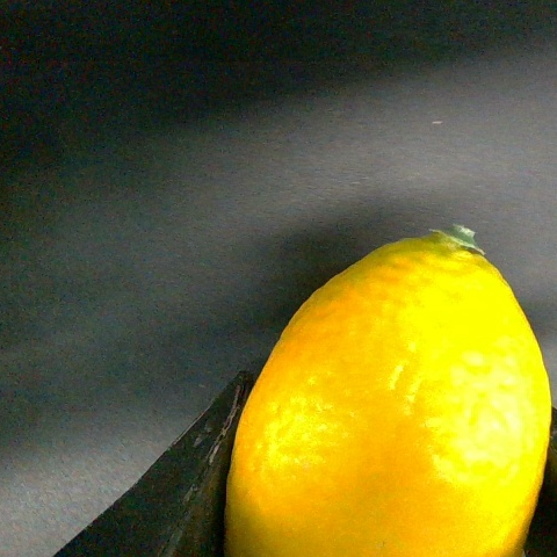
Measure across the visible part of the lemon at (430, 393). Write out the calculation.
Actual size ≈ 4.9 cm
Endpoints: (251, 393), (550, 393)
Size in the image = 550 − 251 = 299 px
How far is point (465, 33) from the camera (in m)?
0.127
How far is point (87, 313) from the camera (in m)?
0.137
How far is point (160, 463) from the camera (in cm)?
7.0
